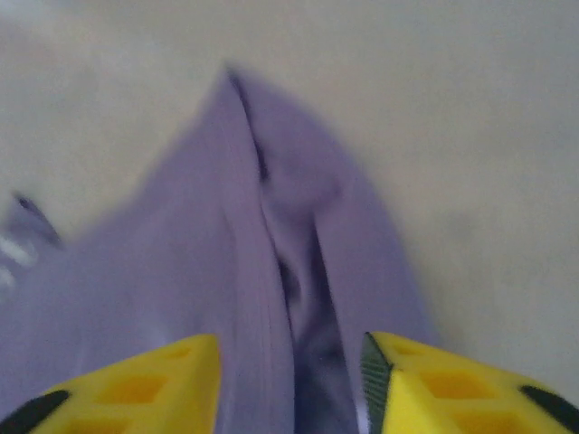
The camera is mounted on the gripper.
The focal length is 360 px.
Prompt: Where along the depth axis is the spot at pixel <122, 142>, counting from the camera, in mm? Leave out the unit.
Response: 267

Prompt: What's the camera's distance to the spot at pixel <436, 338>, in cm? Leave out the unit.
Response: 17.3

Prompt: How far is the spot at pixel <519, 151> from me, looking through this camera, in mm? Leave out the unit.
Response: 162

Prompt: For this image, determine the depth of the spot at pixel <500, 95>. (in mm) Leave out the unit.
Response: 166

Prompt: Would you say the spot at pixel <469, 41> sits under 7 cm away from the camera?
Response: no

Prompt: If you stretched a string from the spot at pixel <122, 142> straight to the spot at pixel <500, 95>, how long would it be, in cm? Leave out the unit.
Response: 24.6

